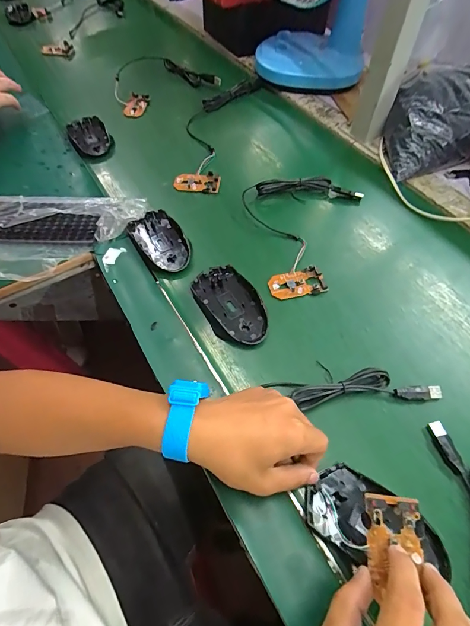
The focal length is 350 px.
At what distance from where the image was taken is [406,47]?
47.8cm

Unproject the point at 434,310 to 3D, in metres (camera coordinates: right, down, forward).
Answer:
(0.234, -0.002, 0.410)

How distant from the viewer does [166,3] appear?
3.457ft

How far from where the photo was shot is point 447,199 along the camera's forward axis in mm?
510

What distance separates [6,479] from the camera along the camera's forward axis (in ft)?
2.62

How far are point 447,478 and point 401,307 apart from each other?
0.18m

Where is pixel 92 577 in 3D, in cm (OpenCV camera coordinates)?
(-15.6, 28.9, 38.3)

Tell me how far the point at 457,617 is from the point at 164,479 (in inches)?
13.62

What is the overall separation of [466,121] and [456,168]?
2.77 inches

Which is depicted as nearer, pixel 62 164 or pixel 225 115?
pixel 62 164

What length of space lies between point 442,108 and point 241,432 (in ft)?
1.84

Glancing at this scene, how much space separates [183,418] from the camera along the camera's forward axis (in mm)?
270

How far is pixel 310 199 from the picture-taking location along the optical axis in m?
0.52

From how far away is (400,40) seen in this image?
1.534ft

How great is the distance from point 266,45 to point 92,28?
577 millimetres

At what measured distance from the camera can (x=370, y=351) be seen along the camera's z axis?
0.40m

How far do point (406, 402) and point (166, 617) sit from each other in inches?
13.83

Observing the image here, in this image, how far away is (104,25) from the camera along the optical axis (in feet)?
3.23

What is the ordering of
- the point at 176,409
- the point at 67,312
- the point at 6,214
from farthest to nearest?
1. the point at 67,312
2. the point at 6,214
3. the point at 176,409

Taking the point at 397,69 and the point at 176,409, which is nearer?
the point at 176,409

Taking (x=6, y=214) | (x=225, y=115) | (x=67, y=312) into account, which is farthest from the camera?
(x=225, y=115)

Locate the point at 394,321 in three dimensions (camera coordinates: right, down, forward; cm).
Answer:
(18.6, 1.0, 40.8)
